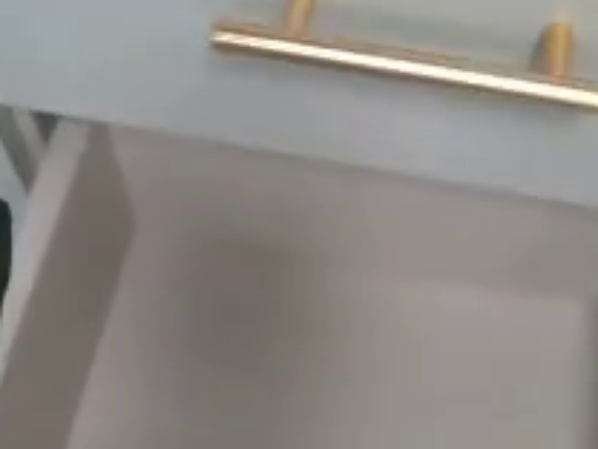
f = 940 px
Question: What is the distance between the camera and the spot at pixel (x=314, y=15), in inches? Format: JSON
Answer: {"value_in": 12.8}

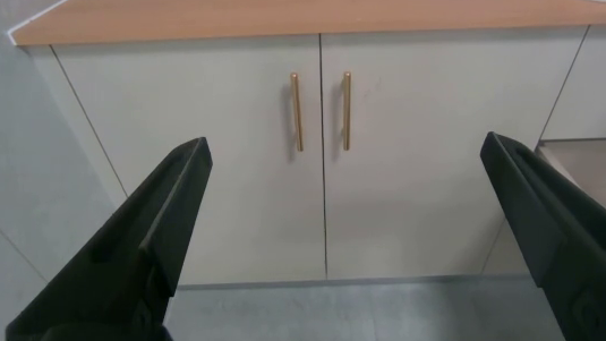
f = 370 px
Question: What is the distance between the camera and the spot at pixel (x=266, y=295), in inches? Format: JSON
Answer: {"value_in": 41.5}

